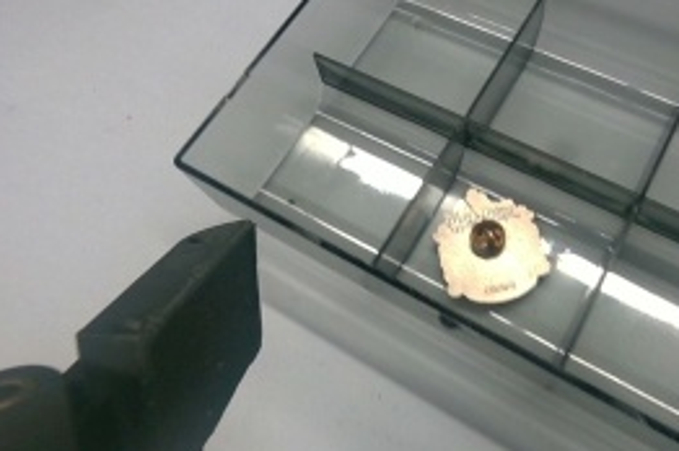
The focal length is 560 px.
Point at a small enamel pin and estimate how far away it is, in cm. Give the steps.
Position in the image: (493, 255)
Edge pixels: (476, 191), (504, 302)
Span in pixels = √((504 − 476)² + (302 − 191)²) = 114 px
Real span ≈ 3.9 cm
Depth = focal length × real span / span in pixels = 560 × 3.9 / 114 = 19.2 cm
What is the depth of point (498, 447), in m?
0.163
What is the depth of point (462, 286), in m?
0.178
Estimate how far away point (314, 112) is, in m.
0.212
